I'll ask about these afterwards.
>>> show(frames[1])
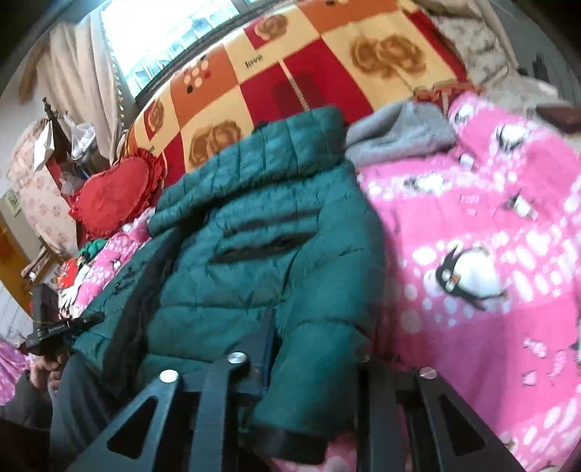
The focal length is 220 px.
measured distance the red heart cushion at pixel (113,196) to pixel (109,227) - 0.122 meters.
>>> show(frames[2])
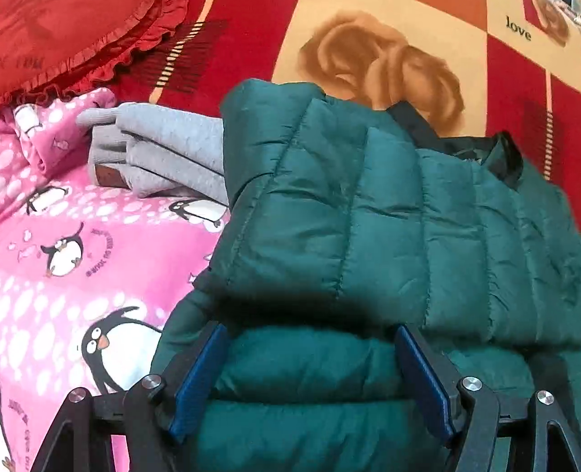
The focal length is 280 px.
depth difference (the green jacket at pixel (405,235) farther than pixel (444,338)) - 0.024 meters.
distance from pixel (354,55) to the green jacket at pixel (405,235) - 0.244 meters.
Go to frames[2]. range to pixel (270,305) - 0.122 meters.
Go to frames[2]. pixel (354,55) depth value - 0.268 meters.
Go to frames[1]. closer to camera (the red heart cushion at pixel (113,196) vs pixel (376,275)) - Pixel (376,275).
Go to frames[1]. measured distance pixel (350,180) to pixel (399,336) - 0.176 meters.
